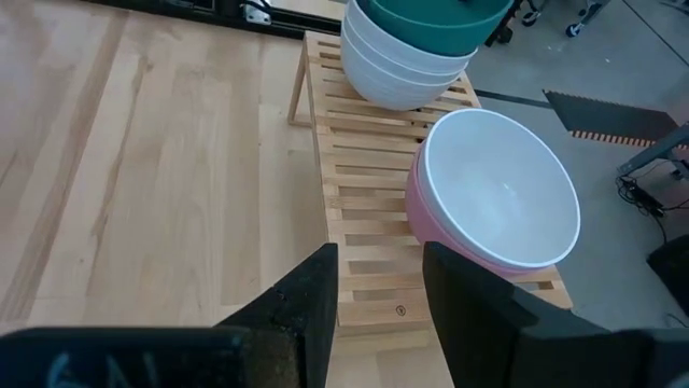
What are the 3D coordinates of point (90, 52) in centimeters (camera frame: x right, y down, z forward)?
(-42.0, -23.6, 56.6)

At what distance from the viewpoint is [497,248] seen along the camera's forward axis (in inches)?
12.08

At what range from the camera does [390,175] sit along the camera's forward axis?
0.38 m

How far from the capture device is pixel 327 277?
0.261 ft

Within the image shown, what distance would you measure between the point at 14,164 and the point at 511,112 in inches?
100.81

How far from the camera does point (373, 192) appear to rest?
361 mm

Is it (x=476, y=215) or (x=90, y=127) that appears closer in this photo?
(x=476, y=215)

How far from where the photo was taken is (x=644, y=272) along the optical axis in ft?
6.20

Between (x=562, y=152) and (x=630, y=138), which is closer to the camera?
(x=562, y=152)

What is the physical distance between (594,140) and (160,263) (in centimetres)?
294.5

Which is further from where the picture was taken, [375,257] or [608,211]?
[608,211]

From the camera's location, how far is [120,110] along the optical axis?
20.51 inches

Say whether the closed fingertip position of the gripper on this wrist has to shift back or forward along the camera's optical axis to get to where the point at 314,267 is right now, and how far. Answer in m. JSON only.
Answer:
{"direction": "back", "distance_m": 0.025}

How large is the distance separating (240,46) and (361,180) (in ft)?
1.56

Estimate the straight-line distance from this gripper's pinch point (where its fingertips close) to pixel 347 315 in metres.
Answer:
0.19

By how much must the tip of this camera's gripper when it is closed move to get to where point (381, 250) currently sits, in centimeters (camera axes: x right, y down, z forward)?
(2.2, 3.2, 21.7)

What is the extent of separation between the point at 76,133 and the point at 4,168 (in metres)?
0.09

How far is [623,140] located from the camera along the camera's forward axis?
262.1 centimetres

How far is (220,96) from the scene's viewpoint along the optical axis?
1.948 feet

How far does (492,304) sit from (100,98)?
631 millimetres

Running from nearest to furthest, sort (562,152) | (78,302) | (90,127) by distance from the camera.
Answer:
(78,302) → (90,127) → (562,152)

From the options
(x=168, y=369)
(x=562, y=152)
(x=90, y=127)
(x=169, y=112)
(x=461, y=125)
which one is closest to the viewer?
(x=168, y=369)

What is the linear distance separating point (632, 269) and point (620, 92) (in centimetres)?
197.1

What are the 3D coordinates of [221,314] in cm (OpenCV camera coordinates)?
(-14.8, 13.9, 41.0)

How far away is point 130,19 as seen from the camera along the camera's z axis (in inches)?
24.93

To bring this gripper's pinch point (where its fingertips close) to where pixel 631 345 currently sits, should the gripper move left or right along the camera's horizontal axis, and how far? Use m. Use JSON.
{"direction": "right", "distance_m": 0.020}

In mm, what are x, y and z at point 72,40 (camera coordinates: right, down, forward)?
(-452, -257, 569)
